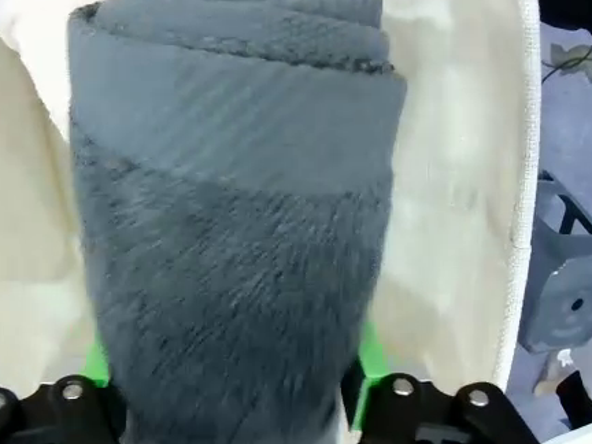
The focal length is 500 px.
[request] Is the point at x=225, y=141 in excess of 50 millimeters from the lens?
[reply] Yep
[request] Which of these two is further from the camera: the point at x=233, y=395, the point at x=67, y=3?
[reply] point at x=67, y=3
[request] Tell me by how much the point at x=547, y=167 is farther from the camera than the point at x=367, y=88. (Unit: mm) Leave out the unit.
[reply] 1238
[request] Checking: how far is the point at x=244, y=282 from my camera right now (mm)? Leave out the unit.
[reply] 91
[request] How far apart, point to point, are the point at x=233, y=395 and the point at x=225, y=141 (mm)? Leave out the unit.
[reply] 53
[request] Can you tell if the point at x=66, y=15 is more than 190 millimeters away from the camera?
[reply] Nope
